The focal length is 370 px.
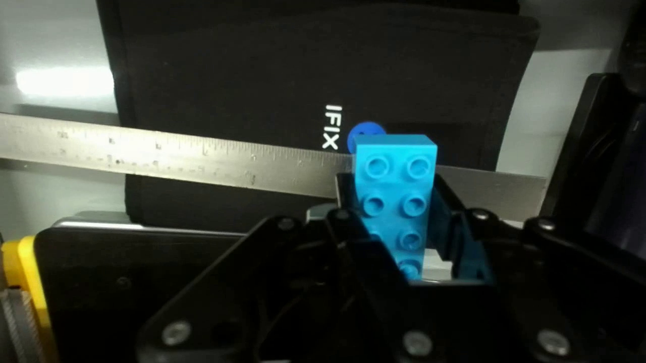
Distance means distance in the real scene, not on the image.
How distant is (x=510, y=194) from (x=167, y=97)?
193 mm

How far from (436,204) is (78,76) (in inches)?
8.25

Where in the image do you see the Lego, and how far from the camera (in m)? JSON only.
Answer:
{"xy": [395, 187], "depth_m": 0.154}

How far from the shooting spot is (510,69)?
0.196 metres

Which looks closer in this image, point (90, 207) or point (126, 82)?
point (126, 82)

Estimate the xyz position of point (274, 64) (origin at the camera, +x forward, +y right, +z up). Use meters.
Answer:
(0.198, -0.027, 0.063)

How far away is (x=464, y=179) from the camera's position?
0.195 metres

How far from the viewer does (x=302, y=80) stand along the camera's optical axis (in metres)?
0.200

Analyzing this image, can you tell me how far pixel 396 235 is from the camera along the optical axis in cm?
15.9

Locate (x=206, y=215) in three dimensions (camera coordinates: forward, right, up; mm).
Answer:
(230, -73, -20)

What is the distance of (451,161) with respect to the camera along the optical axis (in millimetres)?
212

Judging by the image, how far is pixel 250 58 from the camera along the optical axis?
19.7 centimetres

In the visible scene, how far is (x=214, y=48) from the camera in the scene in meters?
0.196

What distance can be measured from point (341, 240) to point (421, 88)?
12.4cm

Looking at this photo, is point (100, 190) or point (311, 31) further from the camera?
point (100, 190)

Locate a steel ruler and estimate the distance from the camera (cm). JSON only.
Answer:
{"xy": [202, 159], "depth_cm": 19.5}

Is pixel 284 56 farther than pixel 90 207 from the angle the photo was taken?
No

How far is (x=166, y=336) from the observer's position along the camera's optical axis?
0.075 metres

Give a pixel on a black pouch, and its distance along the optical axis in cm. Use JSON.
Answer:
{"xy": [252, 75], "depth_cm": 20.0}

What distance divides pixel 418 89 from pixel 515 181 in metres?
0.070
